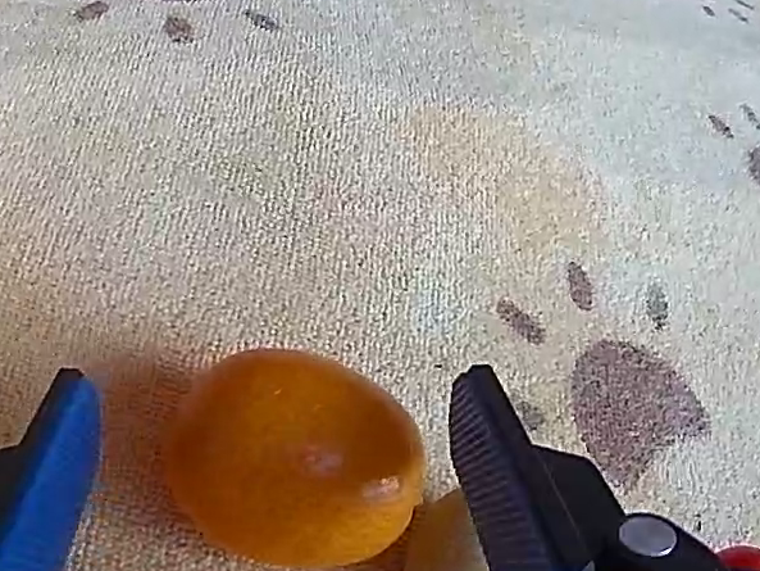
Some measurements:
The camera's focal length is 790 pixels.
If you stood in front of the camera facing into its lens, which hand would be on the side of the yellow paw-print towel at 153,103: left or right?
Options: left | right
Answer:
right
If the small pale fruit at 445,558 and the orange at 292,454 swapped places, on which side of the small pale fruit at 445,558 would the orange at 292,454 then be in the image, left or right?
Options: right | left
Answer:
right
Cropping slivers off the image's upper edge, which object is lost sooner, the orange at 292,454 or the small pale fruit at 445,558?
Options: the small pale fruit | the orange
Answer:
the orange
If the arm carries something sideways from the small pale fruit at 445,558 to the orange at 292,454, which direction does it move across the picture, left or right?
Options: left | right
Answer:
left
